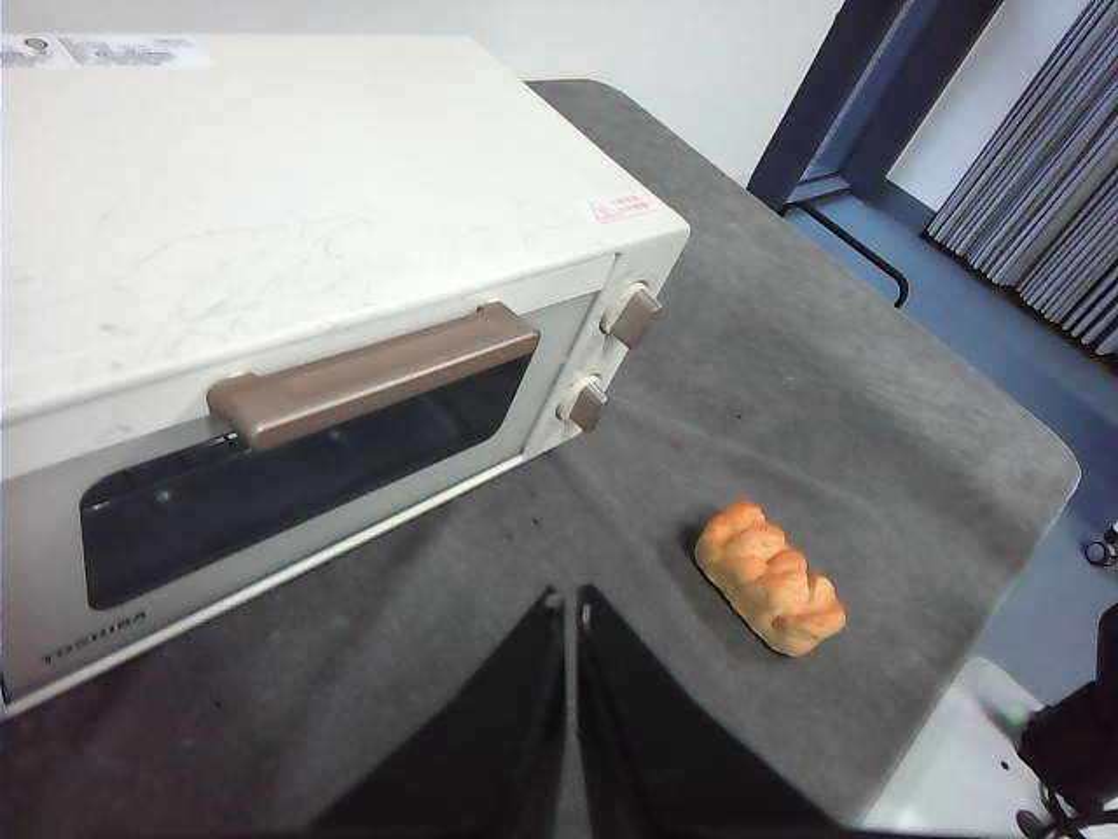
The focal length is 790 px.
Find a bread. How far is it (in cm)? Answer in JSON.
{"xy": [790, 603], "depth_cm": 50.1}
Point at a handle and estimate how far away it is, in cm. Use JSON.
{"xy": [273, 409], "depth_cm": 26.6}
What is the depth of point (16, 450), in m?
0.232
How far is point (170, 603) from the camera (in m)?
0.353
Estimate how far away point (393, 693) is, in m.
0.414
